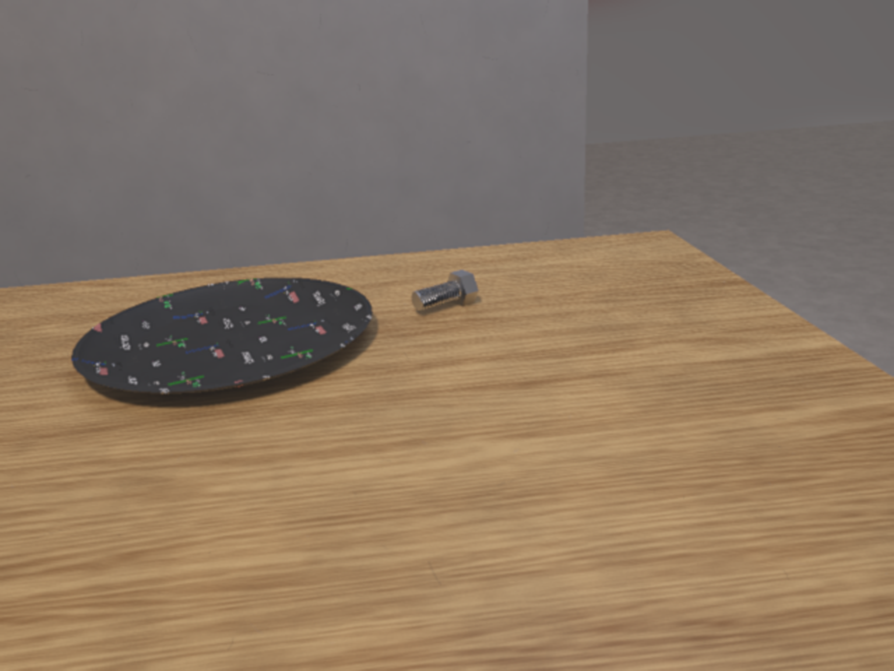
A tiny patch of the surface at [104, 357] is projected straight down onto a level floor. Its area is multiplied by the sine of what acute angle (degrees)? 68
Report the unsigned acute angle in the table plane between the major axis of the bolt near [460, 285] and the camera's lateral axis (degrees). 34
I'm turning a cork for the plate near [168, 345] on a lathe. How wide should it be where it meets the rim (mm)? 202
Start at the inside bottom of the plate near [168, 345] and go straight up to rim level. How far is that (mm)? 13
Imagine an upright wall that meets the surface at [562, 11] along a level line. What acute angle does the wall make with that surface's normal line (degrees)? 90
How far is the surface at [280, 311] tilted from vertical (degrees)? 89
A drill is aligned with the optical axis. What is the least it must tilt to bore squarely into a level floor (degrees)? 67
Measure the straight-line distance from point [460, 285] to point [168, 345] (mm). 223
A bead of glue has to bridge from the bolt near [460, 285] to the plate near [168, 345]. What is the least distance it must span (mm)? 33
